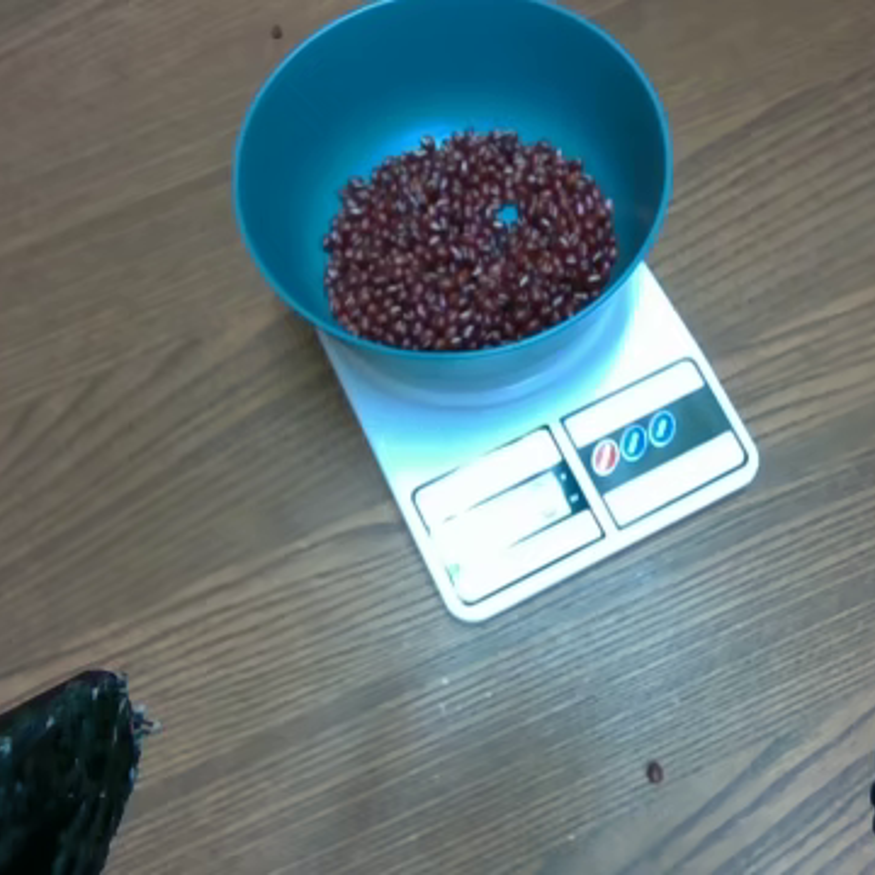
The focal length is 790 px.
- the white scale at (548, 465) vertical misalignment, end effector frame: 0.091 m down
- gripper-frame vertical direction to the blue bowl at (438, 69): up
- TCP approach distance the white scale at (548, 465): 0.236 m
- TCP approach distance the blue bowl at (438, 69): 0.318 m
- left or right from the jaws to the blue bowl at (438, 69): left
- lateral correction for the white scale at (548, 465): right
